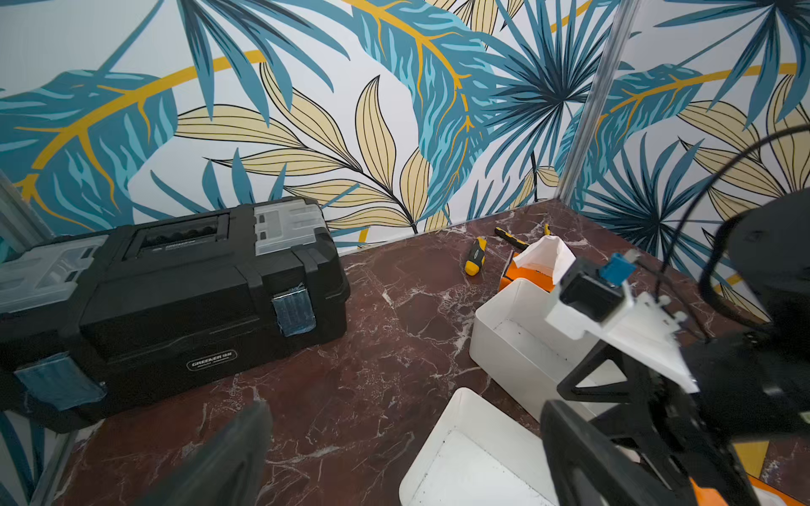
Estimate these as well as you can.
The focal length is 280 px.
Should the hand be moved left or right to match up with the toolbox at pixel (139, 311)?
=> Left.
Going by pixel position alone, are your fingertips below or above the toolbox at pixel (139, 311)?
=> Below.
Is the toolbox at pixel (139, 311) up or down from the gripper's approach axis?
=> Down.
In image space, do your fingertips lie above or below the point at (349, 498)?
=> Above.
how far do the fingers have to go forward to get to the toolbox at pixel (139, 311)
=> 19.6 centimeters.
